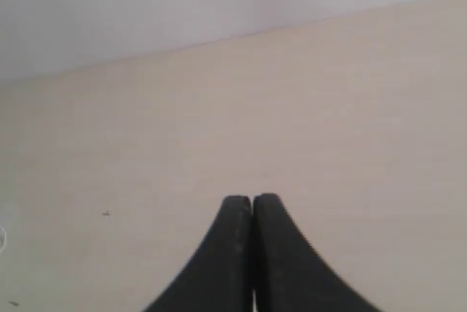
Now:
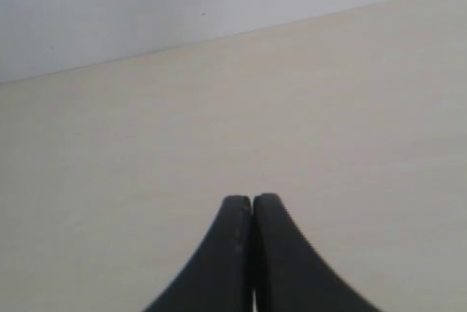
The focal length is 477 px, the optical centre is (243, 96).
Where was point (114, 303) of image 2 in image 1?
hidden
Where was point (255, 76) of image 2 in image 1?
[364, 59]
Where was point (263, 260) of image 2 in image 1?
on the gripper
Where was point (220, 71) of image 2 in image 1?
[327, 53]
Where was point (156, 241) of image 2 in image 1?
hidden
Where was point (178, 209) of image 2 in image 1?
[284, 189]
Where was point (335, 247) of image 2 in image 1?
[454, 243]
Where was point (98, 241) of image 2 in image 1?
[207, 212]
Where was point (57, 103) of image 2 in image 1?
[168, 80]
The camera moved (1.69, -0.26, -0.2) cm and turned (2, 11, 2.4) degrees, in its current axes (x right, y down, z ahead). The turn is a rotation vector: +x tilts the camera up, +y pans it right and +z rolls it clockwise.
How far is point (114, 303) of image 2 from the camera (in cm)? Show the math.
Match in image 1: hidden, so can't triangulate
Depth ≈ 36.6 cm
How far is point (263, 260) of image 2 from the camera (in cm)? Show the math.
Match in image 1: it moves with the camera, so can't triangulate
Depth ≈ 8.9 cm
